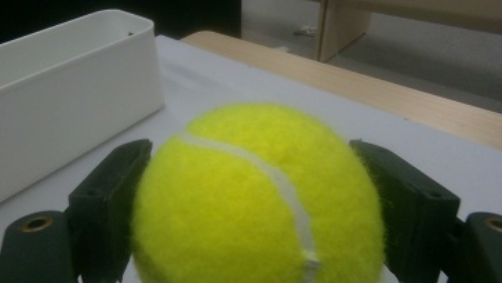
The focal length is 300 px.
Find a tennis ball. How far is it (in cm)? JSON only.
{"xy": [257, 221], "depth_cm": 6.1}
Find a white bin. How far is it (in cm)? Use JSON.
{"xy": [40, 95], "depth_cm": 23.8}
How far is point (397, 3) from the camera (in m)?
1.337
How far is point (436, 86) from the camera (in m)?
1.480
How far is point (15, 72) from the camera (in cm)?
29.6
